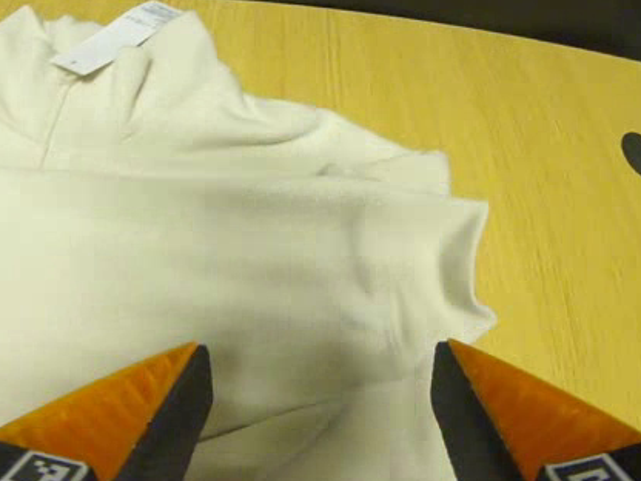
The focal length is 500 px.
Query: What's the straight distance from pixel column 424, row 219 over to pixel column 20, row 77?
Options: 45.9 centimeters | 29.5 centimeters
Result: 29.5 centimeters
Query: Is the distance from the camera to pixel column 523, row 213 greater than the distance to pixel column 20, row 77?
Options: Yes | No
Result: Yes
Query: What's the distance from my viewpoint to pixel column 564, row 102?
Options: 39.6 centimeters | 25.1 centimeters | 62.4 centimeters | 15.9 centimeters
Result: 39.6 centimeters
